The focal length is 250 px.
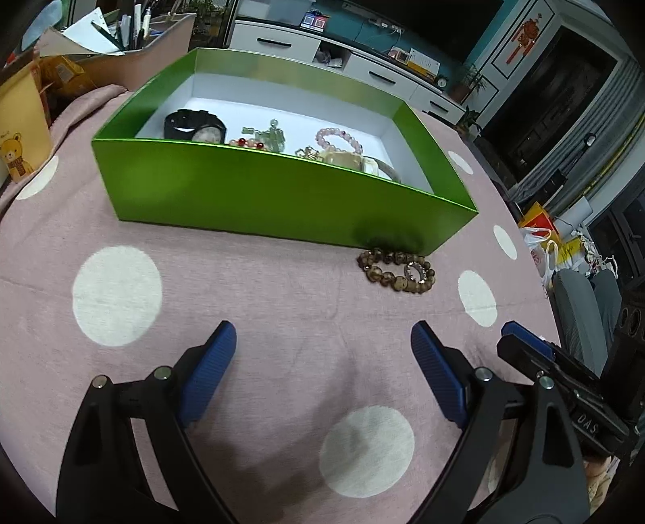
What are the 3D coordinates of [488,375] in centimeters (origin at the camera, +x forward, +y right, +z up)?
(6.6, 5.9, -4.3)

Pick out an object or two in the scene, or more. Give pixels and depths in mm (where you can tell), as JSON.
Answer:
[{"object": "red bead bracelet", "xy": [246, 143]}, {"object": "pink bead bracelet", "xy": [338, 136]}, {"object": "yellow bear container", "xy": [20, 129]}, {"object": "brown bead bracelet", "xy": [397, 272]}, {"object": "black watch", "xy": [193, 122], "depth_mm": 201}, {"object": "green box", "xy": [258, 189], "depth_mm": 134}]

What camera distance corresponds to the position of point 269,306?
0.498ft

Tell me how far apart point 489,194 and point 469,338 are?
37.2cm

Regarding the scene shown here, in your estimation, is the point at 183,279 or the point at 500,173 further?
the point at 500,173

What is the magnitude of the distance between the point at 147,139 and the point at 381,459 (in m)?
0.234

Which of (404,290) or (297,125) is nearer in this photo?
(404,290)

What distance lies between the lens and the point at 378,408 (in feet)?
0.458

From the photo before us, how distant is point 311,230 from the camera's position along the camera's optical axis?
17.4 cm

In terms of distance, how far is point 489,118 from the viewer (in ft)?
6.611

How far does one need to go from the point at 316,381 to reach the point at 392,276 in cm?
9.8

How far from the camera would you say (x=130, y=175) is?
10.7 centimetres

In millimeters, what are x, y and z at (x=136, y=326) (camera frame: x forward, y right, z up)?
(112, -110, -42)

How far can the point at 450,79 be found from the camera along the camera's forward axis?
165.9 centimetres

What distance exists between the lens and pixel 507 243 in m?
0.341

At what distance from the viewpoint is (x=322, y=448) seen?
0.115m

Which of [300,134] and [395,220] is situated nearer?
[395,220]

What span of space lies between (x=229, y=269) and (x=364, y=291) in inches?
3.87
